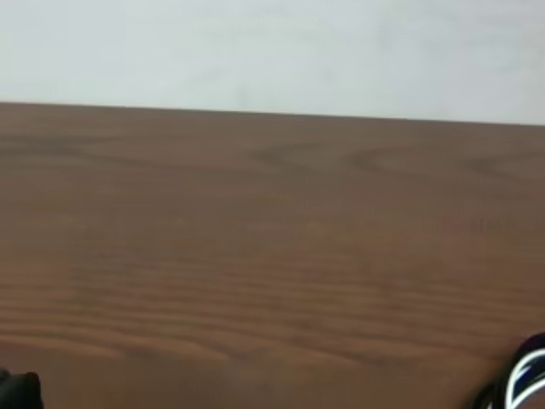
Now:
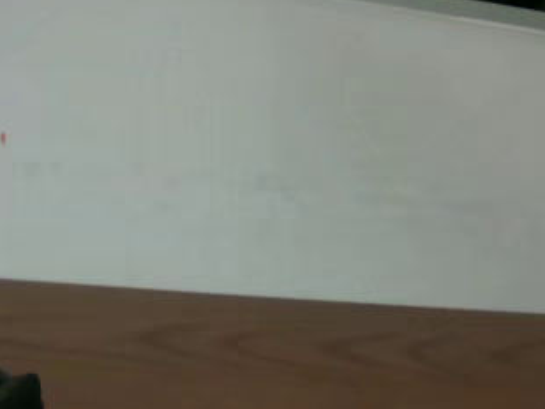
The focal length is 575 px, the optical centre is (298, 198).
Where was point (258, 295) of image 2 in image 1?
[383, 116]
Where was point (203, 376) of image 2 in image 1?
[330, 190]
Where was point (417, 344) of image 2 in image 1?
out of view
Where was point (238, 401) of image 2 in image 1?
[372, 213]
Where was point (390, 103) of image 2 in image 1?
out of view
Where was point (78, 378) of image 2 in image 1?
[196, 191]
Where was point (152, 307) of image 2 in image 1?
[268, 129]
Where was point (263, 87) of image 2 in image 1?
out of view
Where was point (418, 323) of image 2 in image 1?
out of view
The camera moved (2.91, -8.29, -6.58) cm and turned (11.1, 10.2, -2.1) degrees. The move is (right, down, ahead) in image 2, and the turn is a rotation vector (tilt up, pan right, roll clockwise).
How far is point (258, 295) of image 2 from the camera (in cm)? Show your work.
Match in image 1: (383, 116)
Lens distortion: small
Corrected for the turn = (383, 116) rotated by (-11.1, -10.2, 2.1) degrees = (280, 230)
Disparity in y = 230 - 295 = -65 px
Pixels from centre = 230 - 198 = 32 px
Depth = (focal length × move down - pixels from centre × move ahead) / disparity = (575 × (-8.29) - 32 × (-6.58)) / (-65) = (-4766.75 - (-210.56)) / (-65) = -4556.19 / (-65) = 70.1 cm
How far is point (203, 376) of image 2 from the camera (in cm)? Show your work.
Match in image 1: (330, 190)
Lens distortion: small
Corrected for the turn = (330, 190) rotated by (-11.1, -10.2, 2.1) degrees = (225, 302)
Disparity in y = 302 - 376 = -74 px
Pixels from centre = 302 - 198 = 104 px
Depth = (focal length × move down - pixels from centre × move ahead) / disparity = (575 × (-8.29) - 104 × (-6.58)) / (-74) = (-4766.75 - (-684.32)) / (-74) = -4082.43 / (-74) = 55.2 cm
